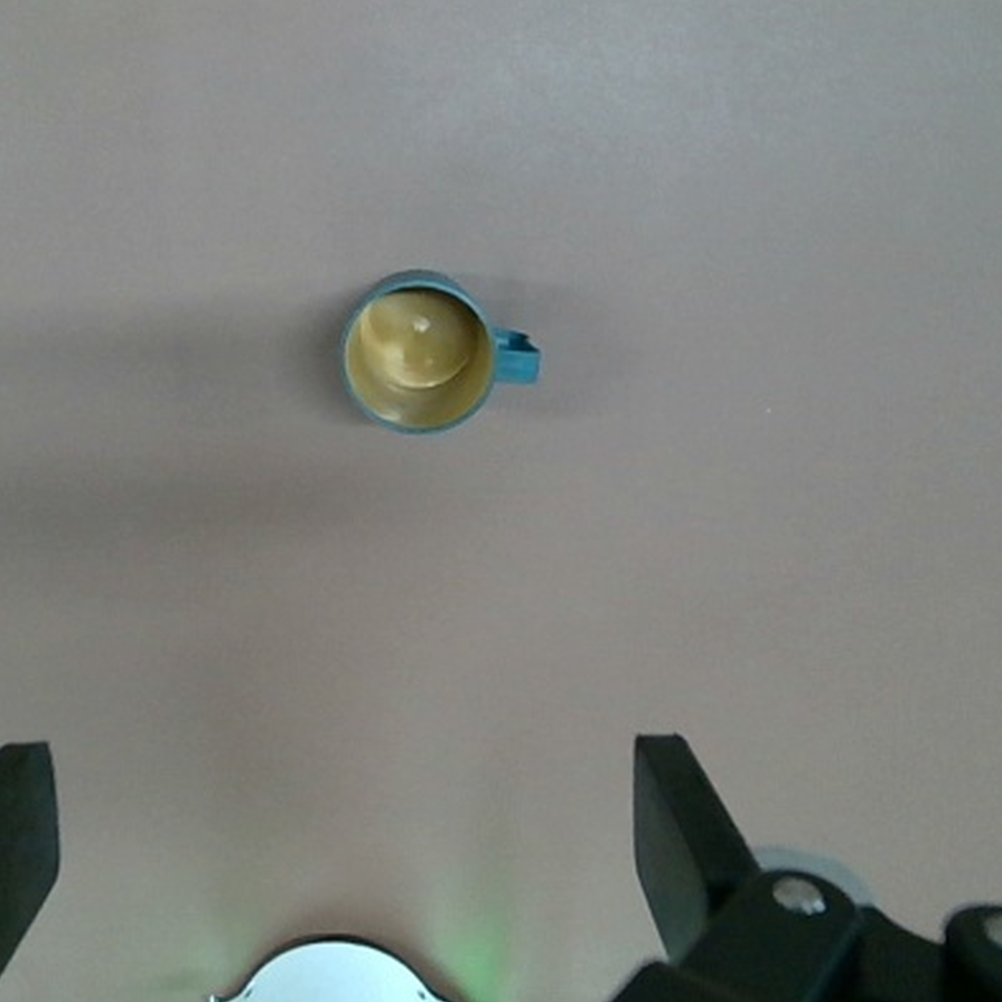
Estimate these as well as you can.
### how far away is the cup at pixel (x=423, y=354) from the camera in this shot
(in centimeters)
59.9 cm

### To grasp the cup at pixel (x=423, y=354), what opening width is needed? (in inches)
3.8 in

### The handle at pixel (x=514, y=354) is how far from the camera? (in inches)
22.4 in

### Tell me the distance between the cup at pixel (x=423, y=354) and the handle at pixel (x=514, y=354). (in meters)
0.061 m

